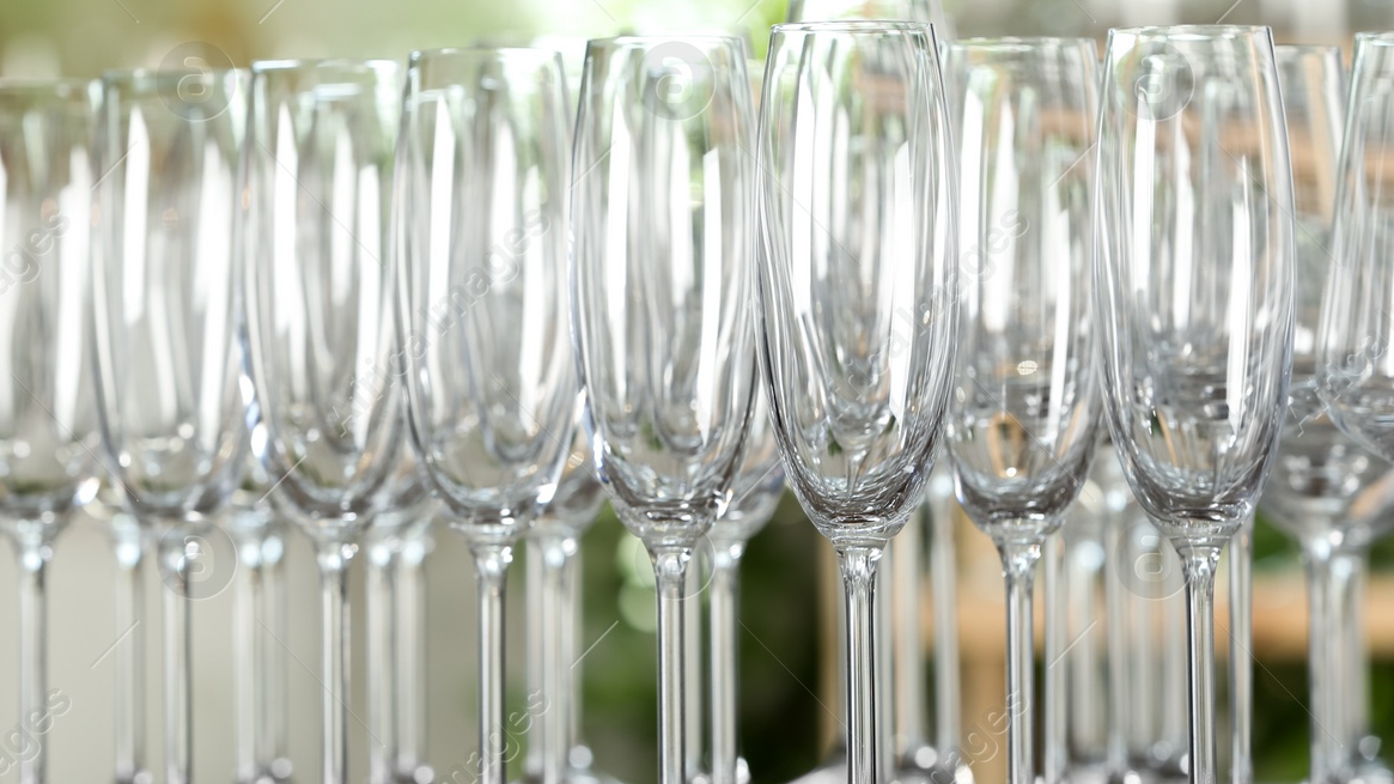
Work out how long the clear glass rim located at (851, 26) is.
Around 4.0 cm long.
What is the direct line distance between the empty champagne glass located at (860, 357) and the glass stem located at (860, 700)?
Looks like 8.4 cm.
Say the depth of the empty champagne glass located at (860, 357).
Depth: 89.5 cm.
